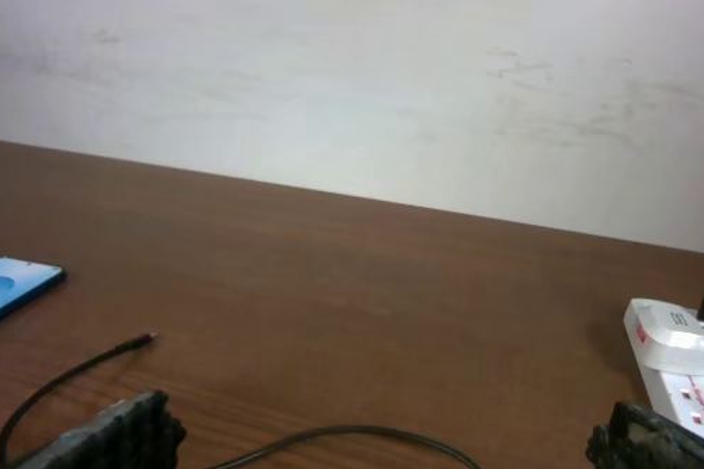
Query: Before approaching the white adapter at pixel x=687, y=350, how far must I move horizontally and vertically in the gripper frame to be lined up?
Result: 215 mm right, 132 mm down
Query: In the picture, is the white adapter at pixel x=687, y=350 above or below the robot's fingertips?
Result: above
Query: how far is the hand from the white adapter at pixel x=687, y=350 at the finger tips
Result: 322 mm
